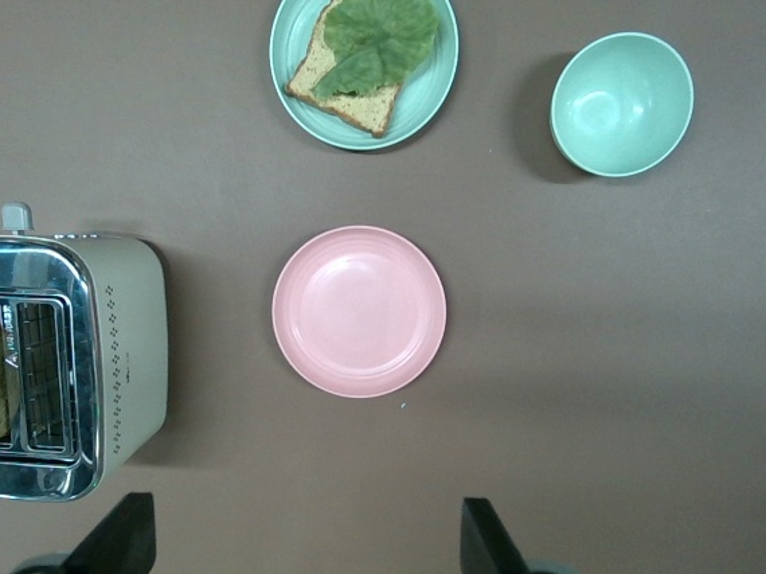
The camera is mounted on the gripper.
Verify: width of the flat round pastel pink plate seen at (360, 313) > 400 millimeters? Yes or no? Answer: No
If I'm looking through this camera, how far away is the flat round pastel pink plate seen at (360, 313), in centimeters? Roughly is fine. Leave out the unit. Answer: 62
